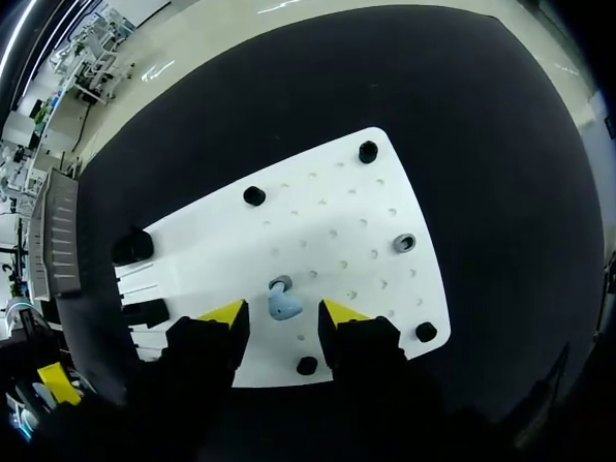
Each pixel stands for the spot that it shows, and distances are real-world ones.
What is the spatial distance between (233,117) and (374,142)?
0.122 metres

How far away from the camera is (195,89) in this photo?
0.183 m

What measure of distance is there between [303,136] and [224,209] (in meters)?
0.079

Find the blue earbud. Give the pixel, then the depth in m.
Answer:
(281,304), 0.107 m

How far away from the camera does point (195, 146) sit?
0.563 feet

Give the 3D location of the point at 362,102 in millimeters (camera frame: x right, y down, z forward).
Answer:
(44, -99, 146)

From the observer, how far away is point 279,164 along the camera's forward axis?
148mm

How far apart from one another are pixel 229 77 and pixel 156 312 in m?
0.237

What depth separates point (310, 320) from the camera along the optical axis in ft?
0.441

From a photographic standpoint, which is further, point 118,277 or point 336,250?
point 118,277

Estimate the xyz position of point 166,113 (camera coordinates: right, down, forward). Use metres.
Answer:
(-0.162, -0.138, 0.189)

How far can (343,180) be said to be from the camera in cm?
13.9

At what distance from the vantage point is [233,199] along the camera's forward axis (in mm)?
152

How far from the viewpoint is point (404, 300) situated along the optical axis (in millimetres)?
125

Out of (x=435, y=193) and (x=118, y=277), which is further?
(x=118, y=277)

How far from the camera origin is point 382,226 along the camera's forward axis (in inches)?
5.19

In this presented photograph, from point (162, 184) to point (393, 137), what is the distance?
0.681ft
